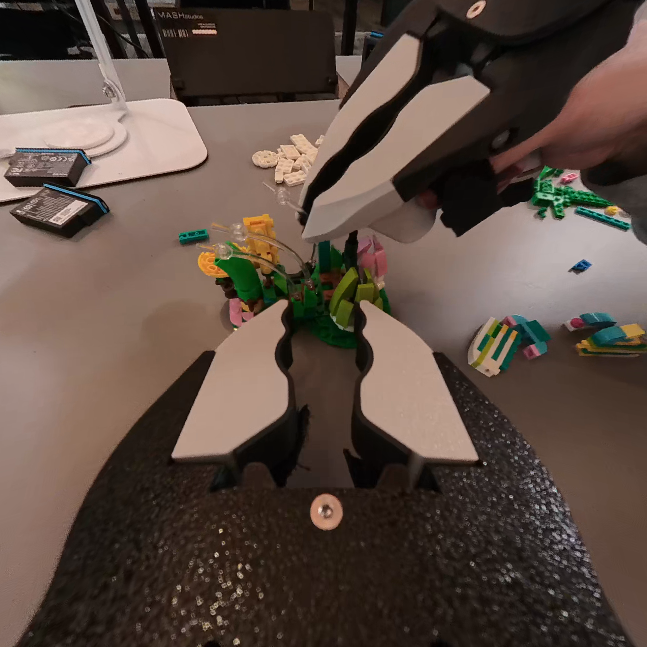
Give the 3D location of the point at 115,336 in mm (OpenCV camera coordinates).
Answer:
(-134, 8, 175)

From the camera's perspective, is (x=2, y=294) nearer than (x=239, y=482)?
No

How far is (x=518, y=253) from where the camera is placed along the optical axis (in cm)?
24.1

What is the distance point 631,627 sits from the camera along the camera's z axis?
11.8 cm

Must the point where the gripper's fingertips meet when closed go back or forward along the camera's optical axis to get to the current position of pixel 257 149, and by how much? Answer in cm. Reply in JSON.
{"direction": "forward", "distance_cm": 16.1}

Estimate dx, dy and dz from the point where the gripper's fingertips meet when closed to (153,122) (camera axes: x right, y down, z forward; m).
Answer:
(-0.197, -0.222, 0.170)

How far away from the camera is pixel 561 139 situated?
11.9 centimetres

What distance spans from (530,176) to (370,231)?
119mm

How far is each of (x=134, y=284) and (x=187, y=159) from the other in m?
0.162

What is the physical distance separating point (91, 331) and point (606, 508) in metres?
0.314

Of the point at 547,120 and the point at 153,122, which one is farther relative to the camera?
the point at 153,122

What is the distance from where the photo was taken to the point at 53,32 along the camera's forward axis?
1282 millimetres

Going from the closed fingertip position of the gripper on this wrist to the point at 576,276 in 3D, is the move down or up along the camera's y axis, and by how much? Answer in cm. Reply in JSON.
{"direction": "up", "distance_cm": 3.0}

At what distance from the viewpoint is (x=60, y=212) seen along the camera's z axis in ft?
0.712

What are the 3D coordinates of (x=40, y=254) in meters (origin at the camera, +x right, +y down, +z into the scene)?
(-0.215, -0.052, 0.207)

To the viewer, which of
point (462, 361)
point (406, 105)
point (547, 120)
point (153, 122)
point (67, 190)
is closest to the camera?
point (547, 120)

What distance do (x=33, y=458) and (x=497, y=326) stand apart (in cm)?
27.9

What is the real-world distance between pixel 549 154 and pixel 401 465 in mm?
160

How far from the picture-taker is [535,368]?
0.182 m

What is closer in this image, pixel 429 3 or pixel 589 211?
pixel 429 3

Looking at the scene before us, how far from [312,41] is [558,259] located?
0.474 m

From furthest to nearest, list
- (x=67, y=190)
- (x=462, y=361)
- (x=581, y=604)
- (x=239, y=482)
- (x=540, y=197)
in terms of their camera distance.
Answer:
(x=540, y=197) > (x=67, y=190) > (x=462, y=361) > (x=239, y=482) > (x=581, y=604)

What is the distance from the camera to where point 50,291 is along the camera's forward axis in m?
0.190

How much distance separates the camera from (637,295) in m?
0.222

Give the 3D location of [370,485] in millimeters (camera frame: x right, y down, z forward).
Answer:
(24, 84, 140)

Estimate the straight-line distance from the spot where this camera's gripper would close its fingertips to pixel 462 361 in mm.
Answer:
106

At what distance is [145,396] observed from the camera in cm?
15.7
